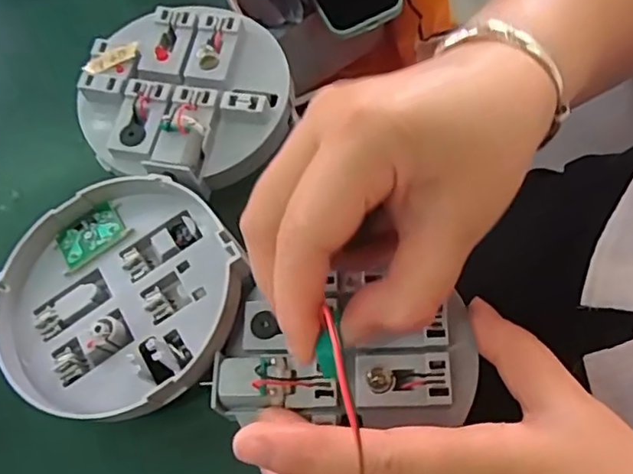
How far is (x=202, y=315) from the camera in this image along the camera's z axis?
25.0cm

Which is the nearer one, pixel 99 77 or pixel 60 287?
pixel 60 287

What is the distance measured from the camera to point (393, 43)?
0.676 meters

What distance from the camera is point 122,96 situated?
30.6cm

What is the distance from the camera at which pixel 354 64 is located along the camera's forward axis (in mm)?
683

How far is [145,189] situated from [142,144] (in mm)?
23

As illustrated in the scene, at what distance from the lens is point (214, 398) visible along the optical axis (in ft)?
0.753

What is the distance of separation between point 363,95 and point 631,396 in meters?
0.238

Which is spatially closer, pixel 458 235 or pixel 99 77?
pixel 458 235

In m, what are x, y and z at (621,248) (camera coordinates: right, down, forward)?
(0.182, 0.007, 0.345)

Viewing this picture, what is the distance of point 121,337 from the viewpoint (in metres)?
0.253

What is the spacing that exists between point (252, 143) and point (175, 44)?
0.220 feet

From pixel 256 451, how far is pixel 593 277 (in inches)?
10.28

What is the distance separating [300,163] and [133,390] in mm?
114

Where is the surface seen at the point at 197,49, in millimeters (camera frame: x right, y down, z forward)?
(-57, -89, 310)

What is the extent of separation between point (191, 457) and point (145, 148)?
0.143m

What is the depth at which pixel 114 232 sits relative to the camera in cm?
27.8

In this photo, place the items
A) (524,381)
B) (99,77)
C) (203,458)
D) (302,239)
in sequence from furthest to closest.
(99,77) > (203,458) > (524,381) > (302,239)

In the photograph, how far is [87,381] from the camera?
0.249 m

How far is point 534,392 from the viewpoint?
0.211 metres

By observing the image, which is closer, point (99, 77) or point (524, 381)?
point (524, 381)

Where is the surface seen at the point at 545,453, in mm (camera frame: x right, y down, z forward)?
(72, 68, 176)

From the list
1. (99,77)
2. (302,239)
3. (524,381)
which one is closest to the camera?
(302,239)
